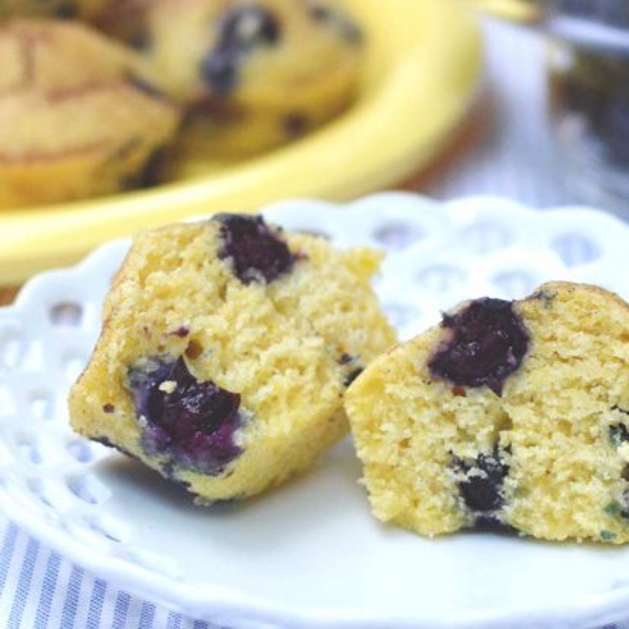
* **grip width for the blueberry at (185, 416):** 1.3cm.
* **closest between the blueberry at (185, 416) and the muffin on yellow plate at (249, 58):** The blueberry.
